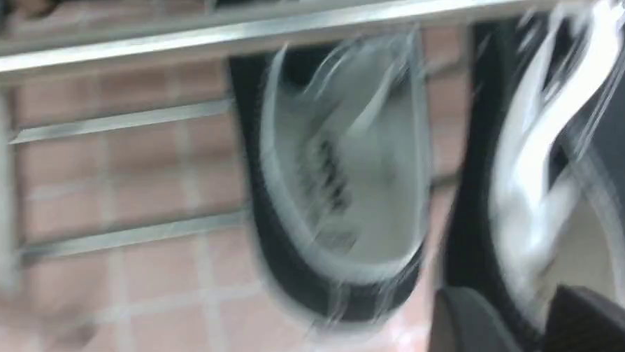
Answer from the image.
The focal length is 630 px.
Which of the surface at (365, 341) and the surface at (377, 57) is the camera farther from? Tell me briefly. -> It's the surface at (365, 341).
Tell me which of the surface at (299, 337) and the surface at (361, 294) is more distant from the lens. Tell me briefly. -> That's the surface at (299, 337).
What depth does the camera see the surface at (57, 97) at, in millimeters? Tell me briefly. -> About 380 millimetres.
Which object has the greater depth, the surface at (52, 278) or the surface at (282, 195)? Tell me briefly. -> The more distant is the surface at (52, 278).
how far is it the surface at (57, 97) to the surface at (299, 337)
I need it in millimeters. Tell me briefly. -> Around 206 millimetres.
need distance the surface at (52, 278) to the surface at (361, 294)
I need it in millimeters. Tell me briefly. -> roughly 185 millimetres
